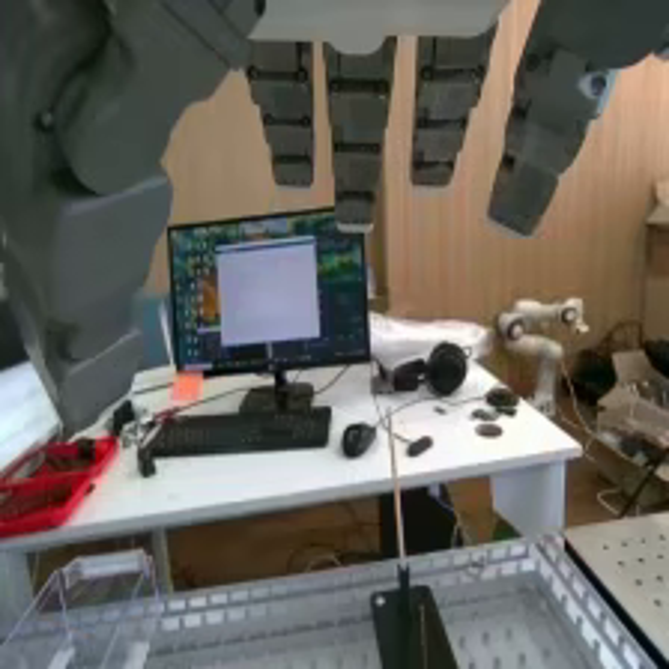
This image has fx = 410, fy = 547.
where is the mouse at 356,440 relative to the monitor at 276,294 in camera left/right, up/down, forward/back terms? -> 20.8 cm right, 25.3 cm down, 23.3 cm back
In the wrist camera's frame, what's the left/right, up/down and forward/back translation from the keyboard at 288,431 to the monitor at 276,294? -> 4.9 cm left, 25.6 cm up, 13.9 cm forward
